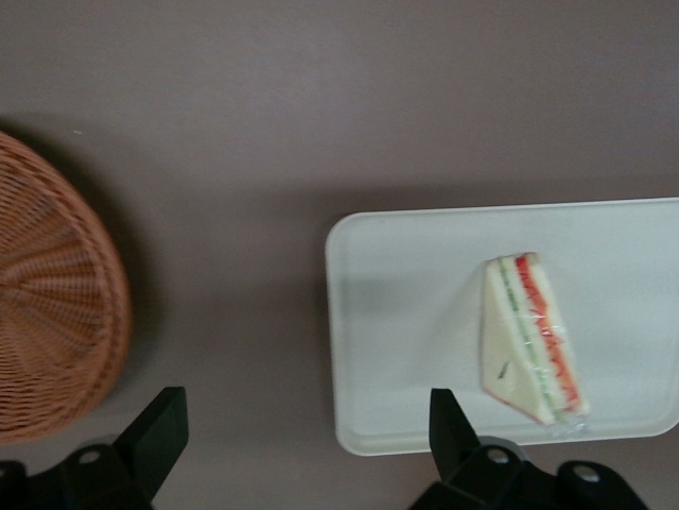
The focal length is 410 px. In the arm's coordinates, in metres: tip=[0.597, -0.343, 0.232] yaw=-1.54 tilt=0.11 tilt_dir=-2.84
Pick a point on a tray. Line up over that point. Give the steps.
Tray: at (403, 318)
Where the gripper would land: (320, 250)
Error right in the image ≈ 0.080 m
Error up in the image ≈ -0.070 m
Image right, in the arm's axes = (cos(yaw), sin(yaw)) = (cos(-1.54), sin(-1.54)) = (0.031, -1.000)
Image up, in the arm's axes = (-sin(yaw), cos(yaw)) = (1.000, 0.031)
Move = error right × image right + error up × image up = 0.080 × (0.031, -1.000) + (-0.070) × (1.000, 0.031) = (-0.068, -0.082) m
New position = tip + move = (0.597, -0.343) + (-0.068, -0.082) = (0.529, -0.425) m
Distance to move = √((-0.068)² + (-0.082)²) = 0.107 m
Lined up already (within 0.02 m)? 0.107 ≥ 0.02, so no
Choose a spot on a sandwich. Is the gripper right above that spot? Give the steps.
Sandwich: at (528, 338)
Where the gripper would land: (320, 250)
Error right in the image ≈ 0.174 m
Error up in the image ≈ -0.063 m
Image right, in the arm's axes = (cos(yaw), sin(yaw)) = (cos(-1.54), sin(-1.54)) = (0.031, -1.000)
Image up, in the arm's axes = (-sin(yaw), cos(yaw)) = (1.000, 0.031)
Move = error right × image right + error up × image up = 0.174 × (0.031, -1.000) + (-0.063) × (1.000, 0.031) = (-0.058, -0.176) m
New position = tip + move = (0.597, -0.343) + (-0.058, -0.176) = (0.539, -0.519) m
Distance to move = √((-0.058)² + (-0.176)²) = 0.185 m
Lined up (within 0.02 m)? 0.185 ≥ 0.02, so no
